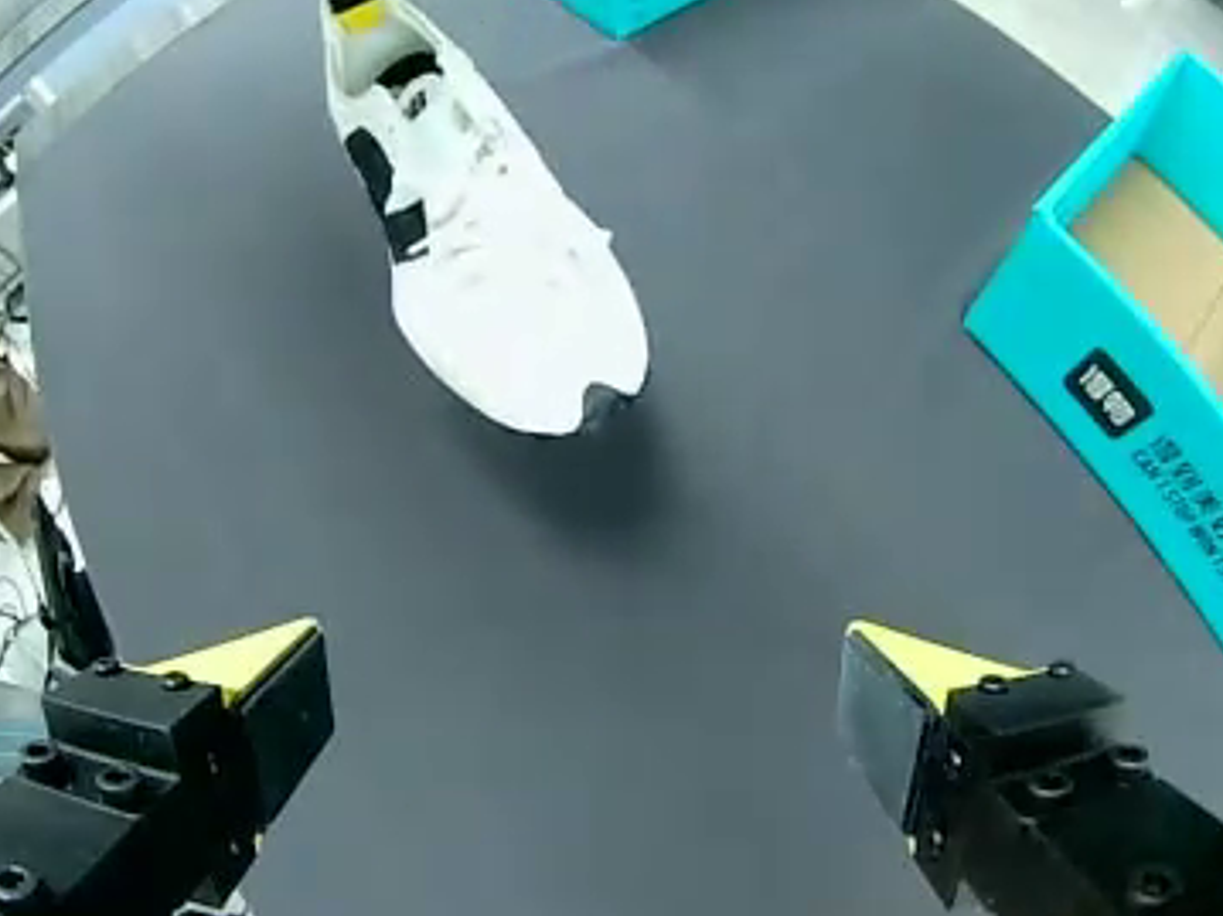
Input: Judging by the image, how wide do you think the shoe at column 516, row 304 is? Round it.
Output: 0.10 m.
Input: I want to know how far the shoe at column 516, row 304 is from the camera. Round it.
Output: 0.34 m.
